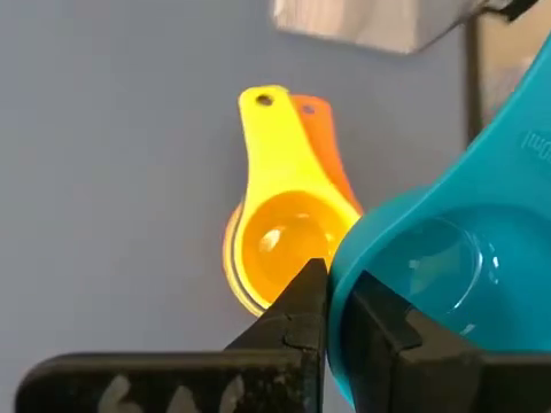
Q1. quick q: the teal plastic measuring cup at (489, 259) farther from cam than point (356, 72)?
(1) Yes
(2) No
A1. 2

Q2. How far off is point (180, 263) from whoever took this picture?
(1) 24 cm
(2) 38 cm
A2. 1

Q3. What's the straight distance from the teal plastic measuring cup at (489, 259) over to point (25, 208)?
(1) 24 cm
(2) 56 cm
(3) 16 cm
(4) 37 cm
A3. 1

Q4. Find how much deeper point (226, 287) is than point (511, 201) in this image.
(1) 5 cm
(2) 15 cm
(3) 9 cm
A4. 2

